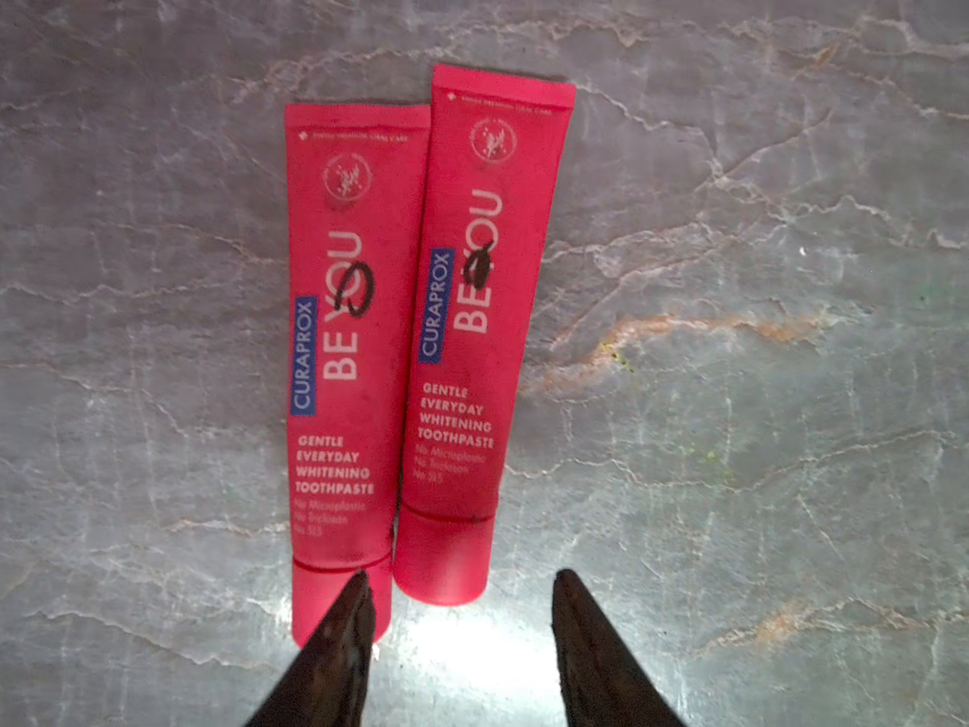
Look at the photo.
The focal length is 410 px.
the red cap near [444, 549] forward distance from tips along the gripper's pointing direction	0.6 inches
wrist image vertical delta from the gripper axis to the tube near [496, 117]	Up by 3.7 inches
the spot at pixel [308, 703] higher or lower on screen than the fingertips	Lower
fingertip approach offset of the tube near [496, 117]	3.4 inches
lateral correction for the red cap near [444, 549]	Left by 0.2 inches
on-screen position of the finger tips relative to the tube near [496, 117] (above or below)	Below
